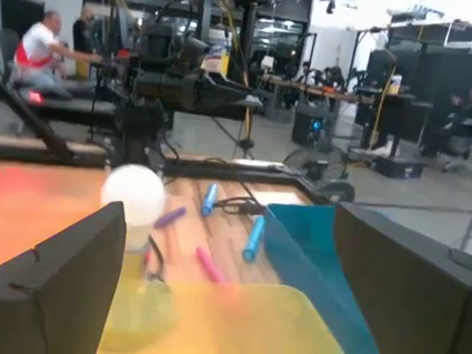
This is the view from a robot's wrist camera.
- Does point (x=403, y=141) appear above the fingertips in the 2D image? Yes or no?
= Yes
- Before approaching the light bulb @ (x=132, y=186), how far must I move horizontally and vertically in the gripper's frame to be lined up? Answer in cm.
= 6.7 left, then 7.7 down
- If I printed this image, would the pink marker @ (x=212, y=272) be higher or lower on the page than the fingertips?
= Lower
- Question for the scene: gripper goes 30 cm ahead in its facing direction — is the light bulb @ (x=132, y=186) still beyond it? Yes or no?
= No
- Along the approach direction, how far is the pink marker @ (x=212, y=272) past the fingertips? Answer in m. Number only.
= 0.267
